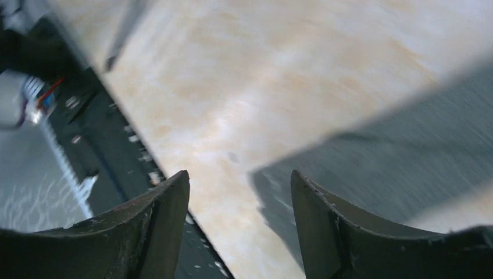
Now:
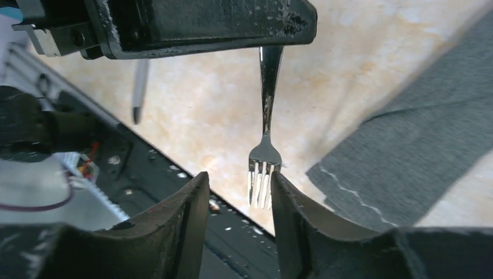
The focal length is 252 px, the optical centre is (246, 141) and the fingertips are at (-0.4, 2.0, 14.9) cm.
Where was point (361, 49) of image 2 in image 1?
[350, 63]
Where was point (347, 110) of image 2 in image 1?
[315, 122]
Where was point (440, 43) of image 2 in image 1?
[430, 80]
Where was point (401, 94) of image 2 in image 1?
[376, 124]
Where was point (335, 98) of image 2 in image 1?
[309, 106]
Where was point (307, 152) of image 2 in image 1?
[262, 153]
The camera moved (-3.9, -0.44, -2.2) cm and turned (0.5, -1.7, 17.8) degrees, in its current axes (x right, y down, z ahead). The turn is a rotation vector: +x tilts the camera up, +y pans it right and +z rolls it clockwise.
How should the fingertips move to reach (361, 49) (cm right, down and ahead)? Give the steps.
Same point in image 1: (350, 63)
Lens distortion: small
Corrected for the turn = (350, 63) rotated by (-0.5, 1.7, -17.8) degrees = (330, 35)
Shift in x = 330 - 361 = -31 px
Pixels from centre = 330 - 246 = 84 px
Depth = (focal length * move right - pixels from centre * move ahead) / shift = (252 * (-3.9) - 84 * (-2.2)) / (-31) = (-982.8 - (-184.8)) / (-31) = -798 / (-31) = 25.7 cm
Right of the camera = (x - centre x) * depth / focal length = (361 - 246) * 25.7 / 252 = 11.7 cm
Down from the camera = (y - centre y) * depth / focal length = (49 - 141) * 25.7 / 252 = -9.4 cm
From the fingertips = (right, down, depth) - fingertips = (11.7, -9.4, 25.7) - (-0.4, 2.0, 14.9) = (12.1, -11.4, 10.8) cm
If I closed now, would that point be between the fingertips? no
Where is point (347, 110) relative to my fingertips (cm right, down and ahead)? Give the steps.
Same point in image 1: (315, 122)
Lens distortion: small
Corrected for the turn = (315, 122) rotated by (-0.5, 1.7, -17.8) degrees = (314, 103)
Shift in x = 314 - 347 = -33 px
Pixels from centre = 314 - 246 = 68 px
Depth = (focal length * move right - pixels from centre * move ahead) / shift = (252 * (-3.9) - 68 * (-2.2)) / (-33) = (-982.8 - (-149.6)) / (-33) = -833.2 / (-33) = 25.2 cm
Right of the camera = (x - centre x) * depth / focal length = (347 - 246) * 25.2 / 252 = 10.1 cm
Down from the camera = (y - centre y) * depth / focal length = (110 - 141) * 25.2 / 252 = -3.1 cm
From the fingertips = (right, down, depth) - fingertips = (10.1, -3.1, 25.2) - (-0.4, 2.0, 14.9) = (10.5, -5.1, 10.3) cm
If I closed now, would that point be between the fingertips? no
